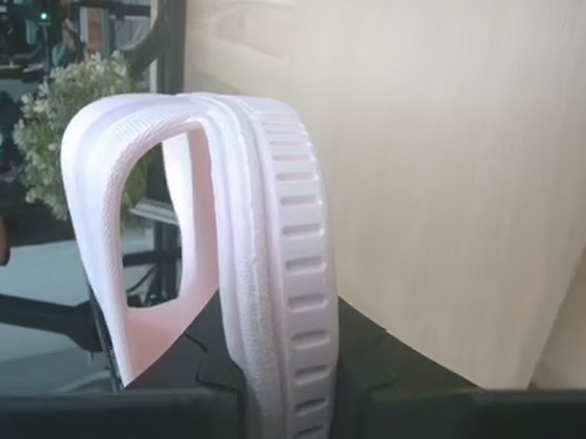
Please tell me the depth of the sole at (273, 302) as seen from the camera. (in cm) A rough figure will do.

Approximately 7 centimetres.

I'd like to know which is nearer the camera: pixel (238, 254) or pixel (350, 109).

The nearer one is pixel (238, 254).

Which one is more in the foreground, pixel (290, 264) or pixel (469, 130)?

Pixel (290, 264) is the nearer one.

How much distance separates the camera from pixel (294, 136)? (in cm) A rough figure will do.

About 9 centimetres from the camera.

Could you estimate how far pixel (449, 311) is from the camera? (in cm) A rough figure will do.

Depth: 22 centimetres.

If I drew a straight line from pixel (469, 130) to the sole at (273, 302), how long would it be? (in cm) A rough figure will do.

About 15 centimetres.

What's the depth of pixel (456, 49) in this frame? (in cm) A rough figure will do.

Depth: 20 centimetres.

